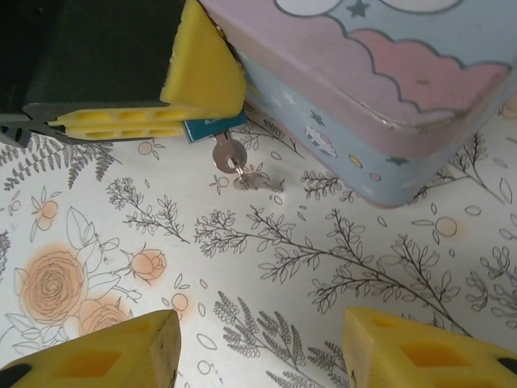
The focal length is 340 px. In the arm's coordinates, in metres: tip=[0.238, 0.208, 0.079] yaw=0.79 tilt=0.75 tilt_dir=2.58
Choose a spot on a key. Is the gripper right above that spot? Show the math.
Key: at (228, 156)
Going straight down, the gripper lands at: (288, 312)
Offset right in the picture ≈ -0.019 m
Offset up in the picture ≈ 0.064 m
Picture right, in the arm's axes = (cos(yaw), sin(yaw)) = (cos(0.79), sin(0.79)) = (0.704, 0.710)
Picture up, in the arm's axes = (-sin(yaw), cos(yaw)) = (-0.710, 0.704)
Move = offset right × picture right + offset up × picture up = -0.019 × (0.704, 0.710) + 0.064 × (-0.710, 0.704) = (-0.059, 0.032) m
New position = tip + move = (0.238, 0.208) + (-0.059, 0.032) = (0.179, 0.240) m
Length of the move = √((-0.059)² + 0.032²) = 0.067 m
Lined up (within 0.02 m)? 0.067 ≥ 0.02, so no
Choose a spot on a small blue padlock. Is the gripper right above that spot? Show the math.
Small blue padlock: at (211, 126)
Going straight down, the gripper lands at: (288, 312)
Offset right in the picture ≈ -0.019 m
Offset up in the picture ≈ 0.069 m
Picture right, in the arm's axes = (cos(yaw), sin(yaw)) = (cos(0.79), sin(0.79)) = (0.704, 0.710)
Picture up, in the arm's axes = (-sin(yaw), cos(yaw)) = (-0.710, 0.704)
Move = offset right × picture right + offset up × picture up = -0.019 × (0.704, 0.710) + 0.069 × (-0.710, 0.704) = (-0.062, 0.035) m
New position = tip + move = (0.238, 0.208) + (-0.062, 0.035) = (0.176, 0.243) m
Length of the move = √((-0.062)² + 0.035²) = 0.071 m
Lined up (within 0.02 m)? 0.071 ≥ 0.02, so no
